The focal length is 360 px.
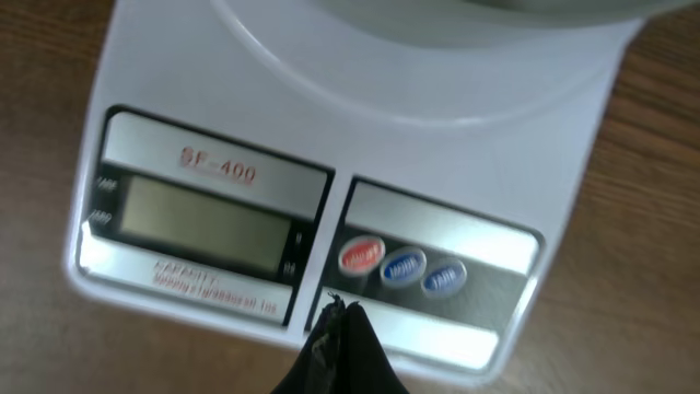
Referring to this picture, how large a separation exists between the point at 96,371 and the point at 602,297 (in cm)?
20.0

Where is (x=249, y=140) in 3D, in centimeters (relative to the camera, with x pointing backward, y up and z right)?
(-10.7, 1.7, -3.0)

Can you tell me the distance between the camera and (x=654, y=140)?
145 millimetres

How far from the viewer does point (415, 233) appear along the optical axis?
11.6cm

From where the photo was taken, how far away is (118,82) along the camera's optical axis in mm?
102

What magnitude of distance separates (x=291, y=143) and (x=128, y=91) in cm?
4.9

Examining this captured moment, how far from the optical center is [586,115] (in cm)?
11.7

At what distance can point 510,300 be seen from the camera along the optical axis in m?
0.122

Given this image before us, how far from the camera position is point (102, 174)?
10.6cm

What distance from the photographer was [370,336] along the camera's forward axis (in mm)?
74

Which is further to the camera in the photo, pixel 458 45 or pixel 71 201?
pixel 71 201

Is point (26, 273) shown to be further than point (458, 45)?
Yes

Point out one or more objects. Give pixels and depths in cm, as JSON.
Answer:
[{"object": "red button", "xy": [363, 255], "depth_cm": 11.6}, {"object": "scale", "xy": [361, 142], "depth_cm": 11.0}]

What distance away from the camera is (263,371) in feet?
0.441

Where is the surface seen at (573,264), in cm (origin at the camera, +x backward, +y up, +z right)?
(-14.4, -2.7, 9.1)

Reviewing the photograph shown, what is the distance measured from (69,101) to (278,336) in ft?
0.355

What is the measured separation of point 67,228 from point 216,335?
0.212 ft
